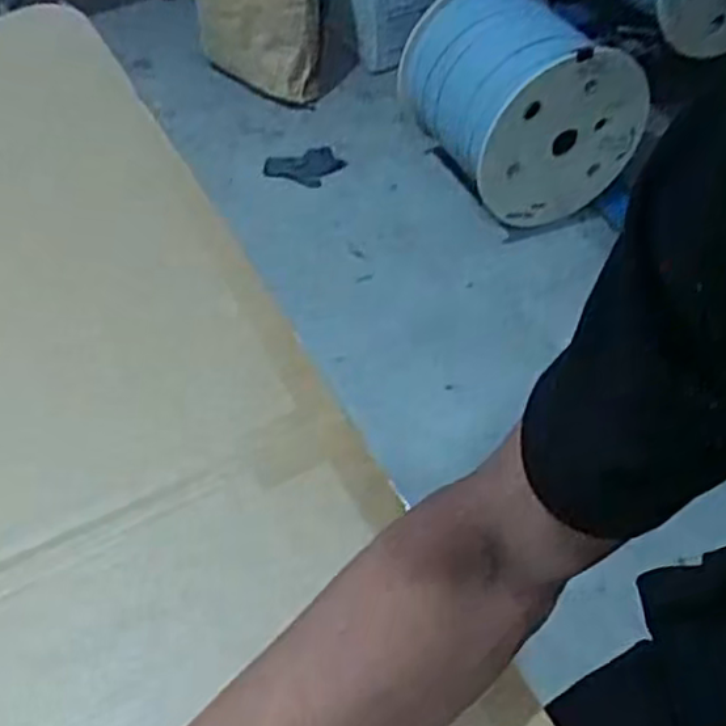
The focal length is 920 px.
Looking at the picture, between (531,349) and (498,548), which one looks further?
(531,349)

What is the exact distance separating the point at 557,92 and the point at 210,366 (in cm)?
118.0

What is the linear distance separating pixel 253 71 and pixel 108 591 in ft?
5.678

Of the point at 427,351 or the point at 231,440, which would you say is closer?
the point at 231,440

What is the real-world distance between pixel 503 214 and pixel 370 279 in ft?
0.937

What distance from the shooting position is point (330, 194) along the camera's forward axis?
186.2cm

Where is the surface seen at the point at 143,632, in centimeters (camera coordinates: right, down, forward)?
(-11.9, 14.7, 49.5)

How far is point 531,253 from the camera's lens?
1.738 m

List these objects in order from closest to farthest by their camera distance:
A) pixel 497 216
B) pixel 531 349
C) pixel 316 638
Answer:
pixel 316 638
pixel 531 349
pixel 497 216

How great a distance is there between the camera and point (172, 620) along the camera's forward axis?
1.628ft

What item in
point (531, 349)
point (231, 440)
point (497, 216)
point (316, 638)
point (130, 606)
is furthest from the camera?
point (497, 216)

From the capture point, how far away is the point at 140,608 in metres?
0.500

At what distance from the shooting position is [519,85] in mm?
1582

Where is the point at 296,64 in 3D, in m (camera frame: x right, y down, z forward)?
(-0.147, -0.659, 2.050)

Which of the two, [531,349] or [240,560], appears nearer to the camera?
[240,560]

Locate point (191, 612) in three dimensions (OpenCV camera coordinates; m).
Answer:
(-0.093, 0.136, 0.498)

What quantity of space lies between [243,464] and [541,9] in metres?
1.404

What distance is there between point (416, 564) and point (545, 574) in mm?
58

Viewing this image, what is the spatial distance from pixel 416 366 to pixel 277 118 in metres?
0.782

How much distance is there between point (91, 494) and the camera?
54.2 centimetres

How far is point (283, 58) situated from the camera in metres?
2.034

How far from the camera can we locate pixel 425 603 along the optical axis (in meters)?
0.397

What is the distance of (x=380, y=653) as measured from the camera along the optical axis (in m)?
0.384
